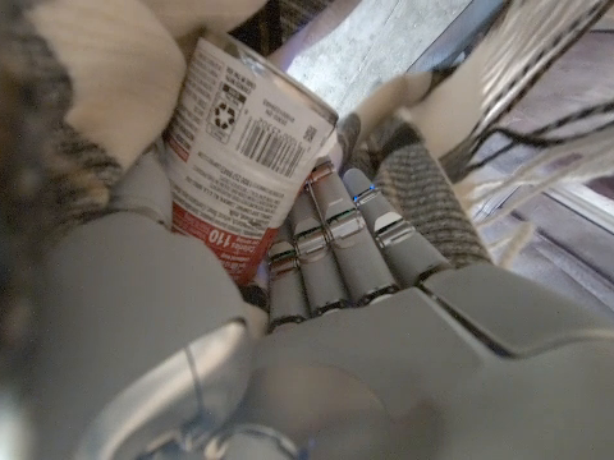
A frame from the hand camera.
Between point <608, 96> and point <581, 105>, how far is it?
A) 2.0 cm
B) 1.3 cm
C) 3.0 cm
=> C
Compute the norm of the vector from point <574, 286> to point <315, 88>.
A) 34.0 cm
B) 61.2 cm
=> B
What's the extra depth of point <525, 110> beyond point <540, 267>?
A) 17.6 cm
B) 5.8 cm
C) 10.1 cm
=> C
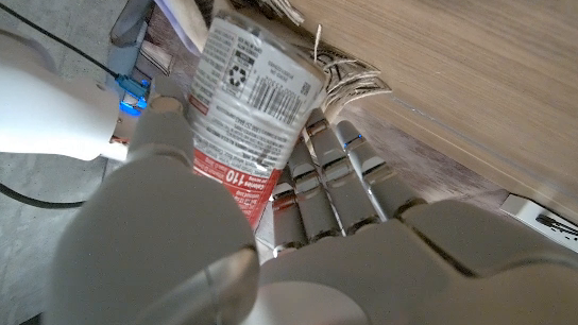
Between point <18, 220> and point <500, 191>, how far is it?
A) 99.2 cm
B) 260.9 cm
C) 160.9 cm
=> C
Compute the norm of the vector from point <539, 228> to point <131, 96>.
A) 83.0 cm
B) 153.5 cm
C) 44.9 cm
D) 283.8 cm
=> A
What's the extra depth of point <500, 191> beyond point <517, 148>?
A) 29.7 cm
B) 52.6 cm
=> A
